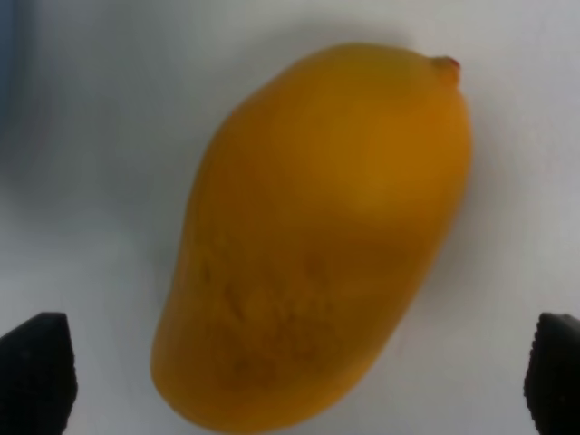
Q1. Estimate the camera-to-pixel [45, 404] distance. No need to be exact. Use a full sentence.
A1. Along the camera's viewing axis, pixel [45, 404] is 0.11 m out.

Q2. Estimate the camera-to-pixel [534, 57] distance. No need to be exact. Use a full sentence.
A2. Along the camera's viewing axis, pixel [534, 57] is 0.12 m out.

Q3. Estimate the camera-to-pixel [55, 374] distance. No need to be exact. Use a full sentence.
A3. Along the camera's viewing axis, pixel [55, 374] is 0.11 m out.

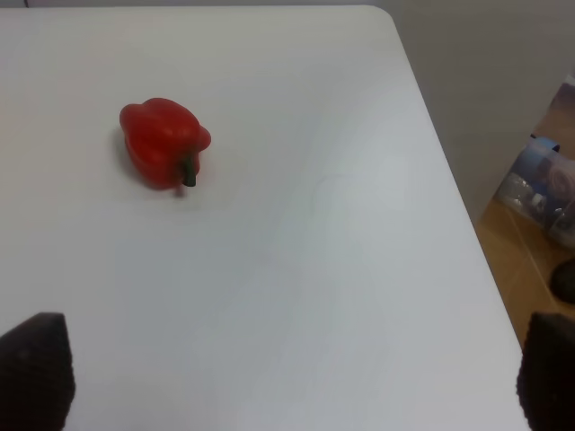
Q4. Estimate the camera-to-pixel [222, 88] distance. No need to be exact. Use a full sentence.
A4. Along the camera's viewing axis, pixel [222, 88] is 0.51 m out.

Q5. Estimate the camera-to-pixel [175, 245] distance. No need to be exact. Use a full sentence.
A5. Along the camera's viewing axis, pixel [175, 245] is 0.40 m out.

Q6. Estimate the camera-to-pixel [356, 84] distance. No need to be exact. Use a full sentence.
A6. Along the camera's viewing axis, pixel [356, 84] is 0.52 m out.

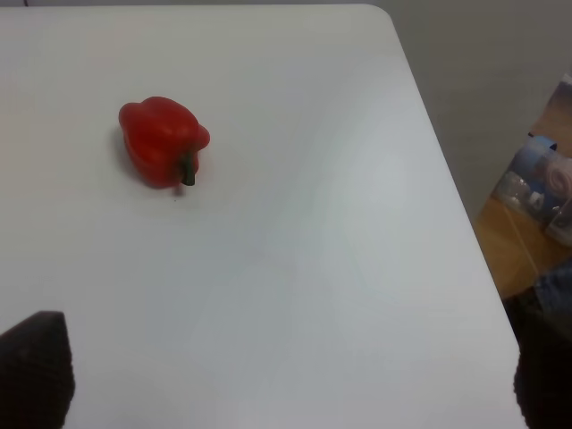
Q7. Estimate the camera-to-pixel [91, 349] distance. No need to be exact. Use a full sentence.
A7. Along the camera's viewing axis, pixel [91, 349] is 0.35 m out.

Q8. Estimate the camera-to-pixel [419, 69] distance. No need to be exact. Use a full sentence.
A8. Along the camera's viewing axis, pixel [419, 69] is 0.82 m out.

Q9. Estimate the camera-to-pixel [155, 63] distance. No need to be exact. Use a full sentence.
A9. Along the camera's viewing axis, pixel [155, 63] is 0.53 m out.

